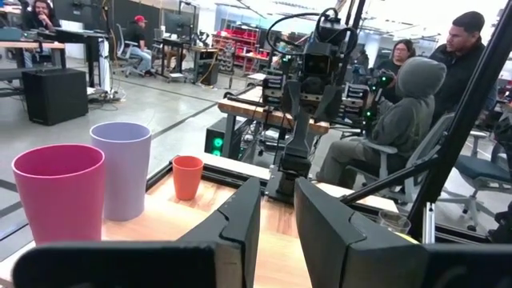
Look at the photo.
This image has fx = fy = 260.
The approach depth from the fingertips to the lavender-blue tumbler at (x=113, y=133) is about 10.2 in.
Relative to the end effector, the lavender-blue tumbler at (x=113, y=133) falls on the left.
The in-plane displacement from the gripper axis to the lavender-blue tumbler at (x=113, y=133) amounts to 8.6 in left and 2.1 in down.
